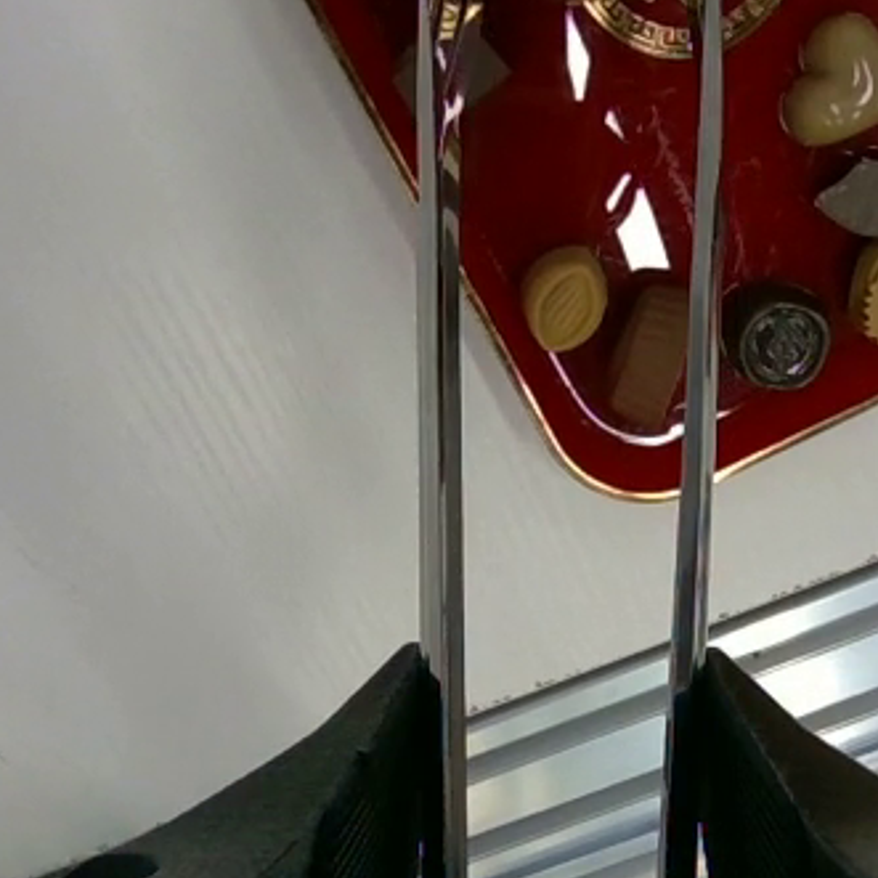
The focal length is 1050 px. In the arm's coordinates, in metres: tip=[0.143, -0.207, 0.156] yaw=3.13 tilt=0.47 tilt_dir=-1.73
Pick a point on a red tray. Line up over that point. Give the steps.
Red tray: pixel (576, 149)
Spot straight below the gripper: (526, 426)
Offset right in the image ≈ 0.013 m
Offset up in the image ≈ 0.065 m
Image right, in the arm's axes = (cos(yaw), sin(yaw)) = (cos(3.13), sin(3.13)) = (-1.000, 0.012)
Image up, in the arm's axes = (-sin(yaw), cos(yaw)) = (-0.012, -1.000)
Move = offset right × image right + offset up × image up = 0.013 × (-1.000, 0.012) + 0.065 × (-0.012, -1.000) = (-0.014, -0.065) m
Goal = tip + move = (0.143, -0.207) + (-0.014, -0.065) = (0.129, -0.272) m
Length of the move = √((-0.014)² + (-0.065)²) = 0.066 m
Already lined up (within 0.02 m)? 0.066 ≥ 0.02, so no
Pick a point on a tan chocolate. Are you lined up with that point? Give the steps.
Tan chocolate: pixel (648, 362)
Spot straight below the gripper: (526, 426)
Offset right in the image ≈ 0.030 m
Offset up in the image ≈ 0.017 m
Image right, in the arm's axes = (cos(yaw), sin(yaw)) = (cos(3.13), sin(3.13)) = (-1.000, 0.012)
Image up, in the arm's axes = (-sin(yaw), cos(yaw)) = (-0.012, -1.000)
Move = offset right × image right + offset up × image up = 0.030 × (-1.000, 0.012) + 0.017 × (-0.012, -1.000) = (-0.030, -0.017) m
Goal = tip + move = (0.143, -0.207) + (-0.030, -0.017) = (0.113, -0.224) m
Length of the move = √((-0.030)² + (-0.017)²) = 0.034 m
Lined up (within 0.02 m)? 0.034 ≥ 0.02, so no
